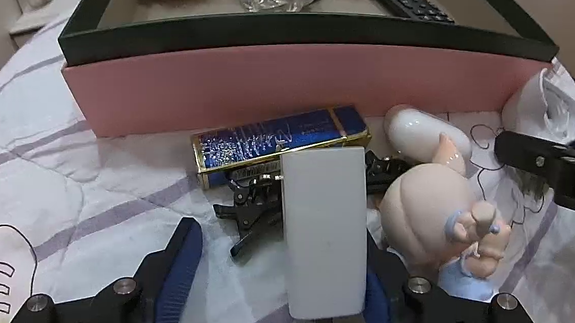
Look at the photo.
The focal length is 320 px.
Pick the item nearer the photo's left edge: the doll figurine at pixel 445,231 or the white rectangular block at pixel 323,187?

The white rectangular block.

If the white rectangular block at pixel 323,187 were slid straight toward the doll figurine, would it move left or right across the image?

Right.

